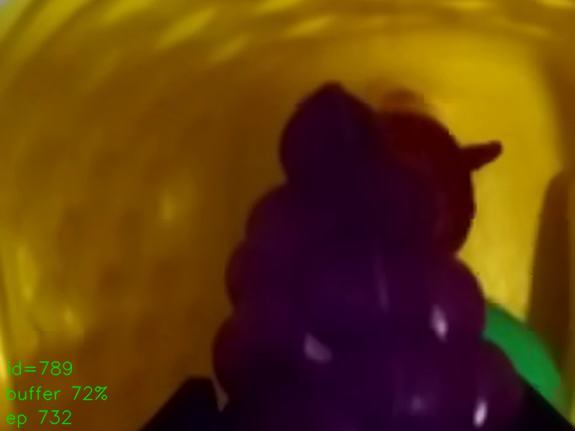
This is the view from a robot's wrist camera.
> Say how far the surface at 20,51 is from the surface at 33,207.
The distance is about 0.042 m.
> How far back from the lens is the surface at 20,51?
The surface at 20,51 sits about 0.147 m away.
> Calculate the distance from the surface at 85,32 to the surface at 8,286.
The distance is about 0.065 m.
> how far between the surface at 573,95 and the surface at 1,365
~0.177 m
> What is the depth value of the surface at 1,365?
Close to 0.151 m.
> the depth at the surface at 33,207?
I'd say 0.168 m.
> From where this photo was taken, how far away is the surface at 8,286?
0.157 m from the camera.
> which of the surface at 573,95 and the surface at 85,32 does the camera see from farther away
The surface at 573,95 lies farther out.
